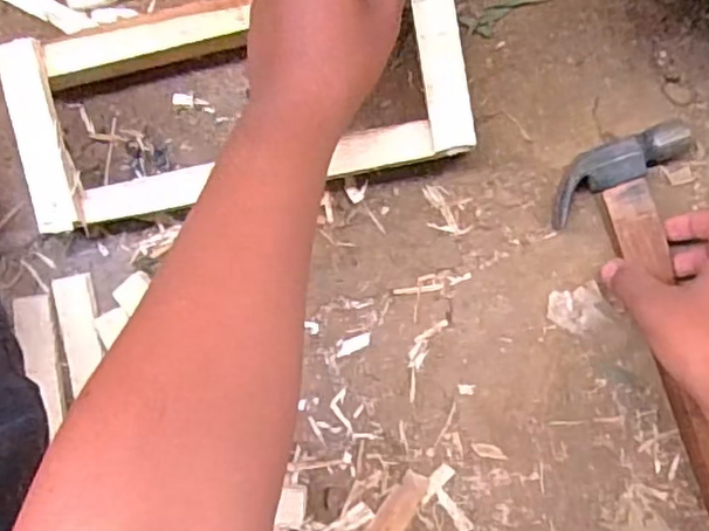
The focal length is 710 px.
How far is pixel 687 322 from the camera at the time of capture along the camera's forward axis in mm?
391

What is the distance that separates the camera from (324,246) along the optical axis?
500 mm

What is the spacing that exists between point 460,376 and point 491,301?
0.185 feet

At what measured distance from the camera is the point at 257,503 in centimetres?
26.0

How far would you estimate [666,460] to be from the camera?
49.5cm

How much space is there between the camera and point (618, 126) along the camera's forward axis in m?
0.493

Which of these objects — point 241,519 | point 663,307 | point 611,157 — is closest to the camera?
point 241,519

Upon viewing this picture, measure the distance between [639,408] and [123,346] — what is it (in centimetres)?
37.1

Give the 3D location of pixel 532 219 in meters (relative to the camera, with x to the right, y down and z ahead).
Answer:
(0.122, -0.032, 0.499)

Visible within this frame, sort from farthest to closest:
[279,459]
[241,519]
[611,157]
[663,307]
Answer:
[611,157] → [663,307] → [279,459] → [241,519]

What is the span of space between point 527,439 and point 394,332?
11.7 centimetres

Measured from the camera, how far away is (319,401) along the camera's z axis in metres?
0.503

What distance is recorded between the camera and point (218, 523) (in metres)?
0.238

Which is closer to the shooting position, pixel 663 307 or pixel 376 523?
pixel 663 307

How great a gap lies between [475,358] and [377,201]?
12.9 centimetres

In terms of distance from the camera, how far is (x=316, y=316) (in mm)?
504

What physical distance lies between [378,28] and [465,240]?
0.578ft

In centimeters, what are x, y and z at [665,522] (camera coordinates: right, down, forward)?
(20.9, 17.4, 49.3)

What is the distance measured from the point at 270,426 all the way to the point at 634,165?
312 mm

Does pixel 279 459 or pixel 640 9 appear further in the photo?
pixel 640 9

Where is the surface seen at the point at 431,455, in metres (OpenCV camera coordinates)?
(0.053, 0.134, 0.503)

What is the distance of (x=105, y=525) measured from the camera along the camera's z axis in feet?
0.715

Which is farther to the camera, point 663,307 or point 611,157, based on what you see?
point 611,157
